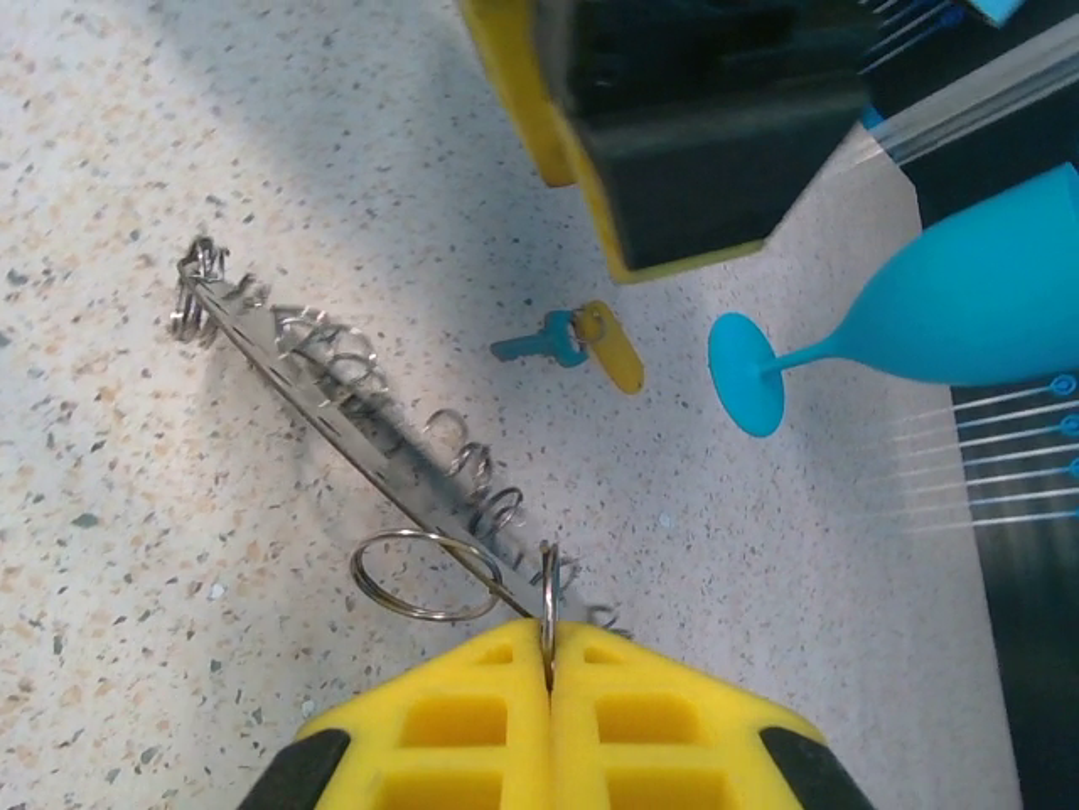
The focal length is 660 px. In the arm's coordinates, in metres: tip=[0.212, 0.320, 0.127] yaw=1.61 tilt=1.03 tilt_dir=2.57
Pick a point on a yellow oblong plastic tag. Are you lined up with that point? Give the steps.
Yellow oblong plastic tag: pixel (597, 328)
Going straight down, the gripper lands at: (245, 644)
Gap right in the image ~ 0.132 m
Gap up in the image ~ 0.132 m
Image right, in the arm's axes = (cos(yaw), sin(yaw)) = (cos(1.61), sin(1.61)) = (-0.039, 0.999)
Image up, in the arm's axes = (-sin(yaw), cos(yaw)) = (-0.999, -0.039)
Move = gap right * image right + gap up * image up = 0.132 * (-0.039, 0.999) + 0.132 * (-0.999, -0.039) = (-0.137, 0.127) m
New position = tip + move = (0.212, 0.320) + (-0.137, 0.127) = (0.075, 0.447) m
Length of the move = sqrt((-0.137)**2 + 0.127**2) = 0.187 m
Lined up (within 0.02 m)? 0.187 >= 0.02, so no
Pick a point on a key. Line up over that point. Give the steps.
Key: pixel (557, 341)
Going straight down, the gripper lands at: (245, 644)
Gap right in the image ~ 0.113 m
Gap up in the image ~ 0.121 m
Image right, in the arm's axes = (cos(yaw), sin(yaw)) = (cos(1.61), sin(1.61)) = (-0.039, 0.999)
Image up, in the arm's axes = (-sin(yaw), cos(yaw)) = (-0.999, -0.039)
Move = gap right * image right + gap up * image up = 0.113 * (-0.039, 0.999) + 0.121 * (-0.999, -0.039) = (-0.125, 0.108) m
New position = tip + move = (0.212, 0.320) + (-0.125, 0.108) = (0.087, 0.428) m
Length of the move = sqrt((-0.125)**2 + 0.108**2) = 0.165 m
Lined up before the move (within 0.02 m)? 0.165 >= 0.02, so no
